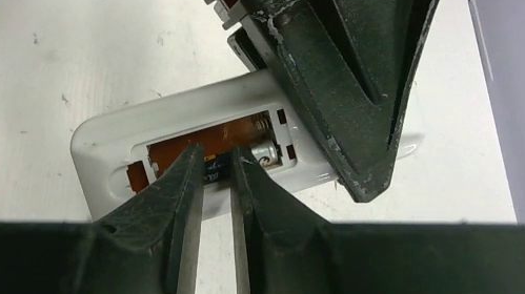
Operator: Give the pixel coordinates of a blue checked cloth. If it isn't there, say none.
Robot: none
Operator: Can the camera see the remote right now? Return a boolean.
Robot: True
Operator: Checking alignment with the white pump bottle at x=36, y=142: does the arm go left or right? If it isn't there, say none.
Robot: none
